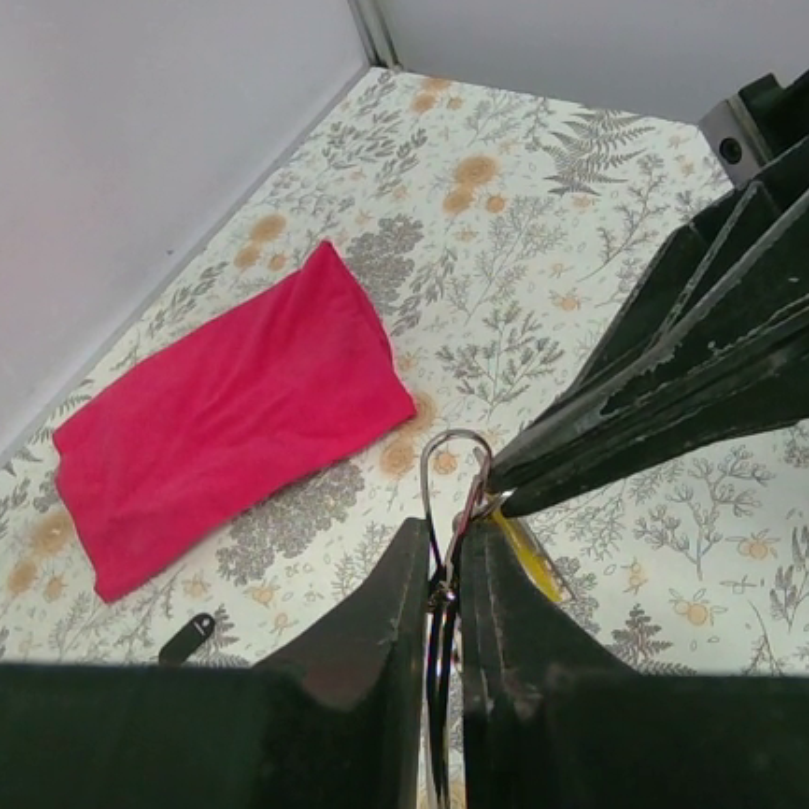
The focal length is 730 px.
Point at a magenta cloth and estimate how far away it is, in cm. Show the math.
Pixel: (281, 385)
Edge pixels: (75, 520), (378, 322)
Size in the image = √((378 − 75)² + (520 − 322)²) = 362 px
True size ≈ 29.4 cm
Distance = focal length × true size ÷ size in the image = 730 × 29.4 ÷ 362 = 59.3 cm
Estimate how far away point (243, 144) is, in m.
0.79
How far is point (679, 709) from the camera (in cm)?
3.2
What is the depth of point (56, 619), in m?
0.57
